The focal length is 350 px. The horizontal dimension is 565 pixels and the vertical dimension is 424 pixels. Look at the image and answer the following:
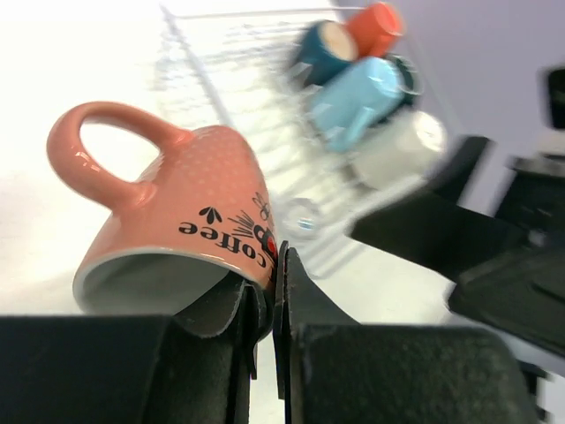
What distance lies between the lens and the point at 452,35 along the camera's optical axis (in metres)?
0.592

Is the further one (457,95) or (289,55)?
(457,95)

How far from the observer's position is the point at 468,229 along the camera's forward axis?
0.765 ft

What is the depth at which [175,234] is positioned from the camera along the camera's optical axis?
102 millimetres

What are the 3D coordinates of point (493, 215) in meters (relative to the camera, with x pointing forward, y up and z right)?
(0.231, -0.001, 0.139)

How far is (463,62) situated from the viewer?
1.952 ft

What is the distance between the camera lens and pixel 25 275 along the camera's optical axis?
284 millimetres

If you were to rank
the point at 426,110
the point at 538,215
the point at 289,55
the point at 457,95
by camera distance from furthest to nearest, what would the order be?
the point at 426,110, the point at 457,95, the point at 289,55, the point at 538,215

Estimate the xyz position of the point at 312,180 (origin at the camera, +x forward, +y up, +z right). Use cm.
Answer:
(49.4, 4.9, 3.4)

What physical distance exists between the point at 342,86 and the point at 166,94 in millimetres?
220

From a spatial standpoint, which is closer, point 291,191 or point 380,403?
point 380,403

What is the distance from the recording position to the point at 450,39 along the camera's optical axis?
23.45 inches

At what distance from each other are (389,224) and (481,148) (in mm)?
84

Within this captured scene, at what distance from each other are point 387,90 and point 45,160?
38.0cm

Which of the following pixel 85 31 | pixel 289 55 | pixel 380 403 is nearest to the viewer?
pixel 380 403

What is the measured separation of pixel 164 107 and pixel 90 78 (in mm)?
77

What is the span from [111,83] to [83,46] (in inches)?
1.81

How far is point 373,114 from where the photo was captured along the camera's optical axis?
17.54 inches

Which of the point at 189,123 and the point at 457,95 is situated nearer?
the point at 189,123

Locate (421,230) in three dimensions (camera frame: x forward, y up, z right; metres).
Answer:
(0.233, -0.010, 0.091)

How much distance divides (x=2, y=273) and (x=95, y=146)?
13.9cm

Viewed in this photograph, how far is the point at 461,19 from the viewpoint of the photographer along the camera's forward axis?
0.574 m

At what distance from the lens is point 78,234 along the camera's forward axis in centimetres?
31.3
